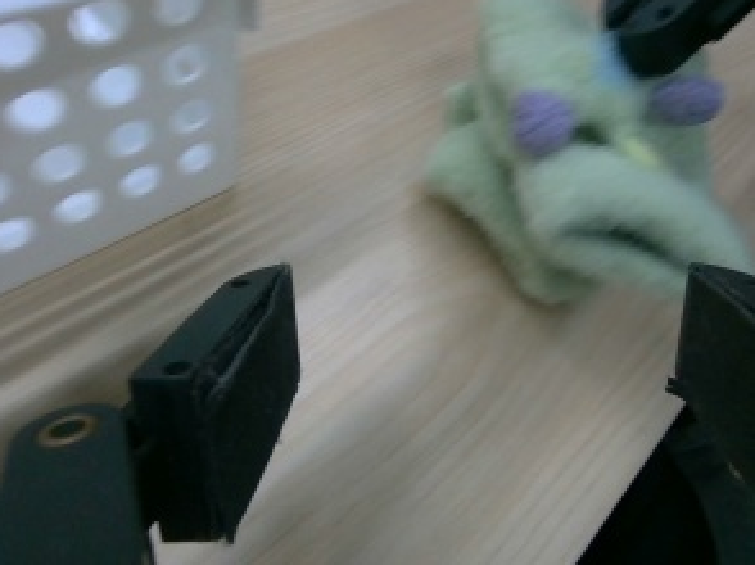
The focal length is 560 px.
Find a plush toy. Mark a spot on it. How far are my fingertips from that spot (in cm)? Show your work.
Where the fingertips would meet: pixel (494, 294), depth ≈ 11.4 cm
Plush toy: pixel (568, 160), depth ≈ 13.4 cm
Forward = object depth − fingertip depth = 13.4 − 11.4 = 2.0 cm
Right of the fingertips ≈ 2.0 cm
Down from the fingertips ≈ -3.1 cm
Total distance = √(forward² + right² + down²) = √(2.0² + 2.0² + (-3.1)²) = 4.2 cm
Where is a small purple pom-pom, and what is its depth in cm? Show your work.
Pixel: (686, 96)
Opposite edges: (650, 101), (722, 101)
Span in the image = 722 − 650 = 72 px
True span ≈ 1.7 cm
Depth = focal length × true span ÷ span in the image = 560 × 1.7 ÷ 72 = 13.2 cm
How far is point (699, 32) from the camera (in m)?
0.14
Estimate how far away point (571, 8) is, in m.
0.16
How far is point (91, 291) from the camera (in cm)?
14.2
